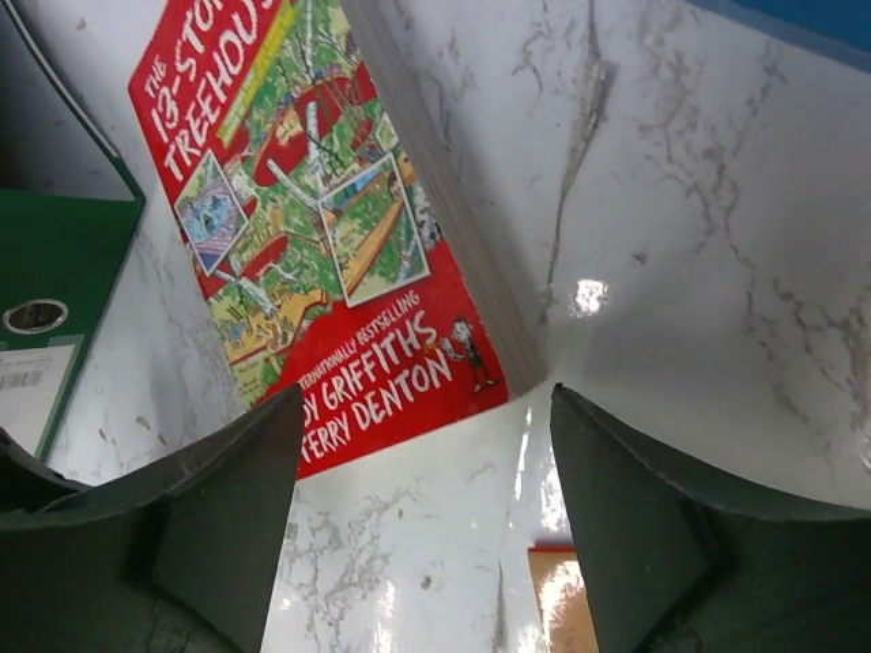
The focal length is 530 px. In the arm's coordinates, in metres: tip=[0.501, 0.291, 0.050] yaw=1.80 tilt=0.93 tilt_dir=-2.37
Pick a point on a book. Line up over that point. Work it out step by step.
Book: pixel (351, 286)
Going straight down, the gripper lands at: (450, 393)
Gap right in the picture: about -0.040 m
Gap up in the picture: about 0.032 m
Picture right, in the arm's axes = (cos(yaw), sin(yaw)) = (cos(1.80), sin(1.80)) = (-0.227, 0.974)
Picture up, in the arm's axes = (-sin(yaw), cos(yaw)) = (-0.974, -0.227)
Move = gap right * picture right + gap up * picture up = -0.040 * (-0.227, 0.974) + 0.032 * (-0.974, -0.227) = (-0.022, -0.046) m
New position = tip + move = (0.501, 0.291) + (-0.022, -0.046) = (0.479, 0.245) m
Length of the move = sqrt((-0.022)^2 + (-0.046)^2) = 0.051 m
Lined up before moving (within 0.02 m)? 0.051 >= 0.02, so no
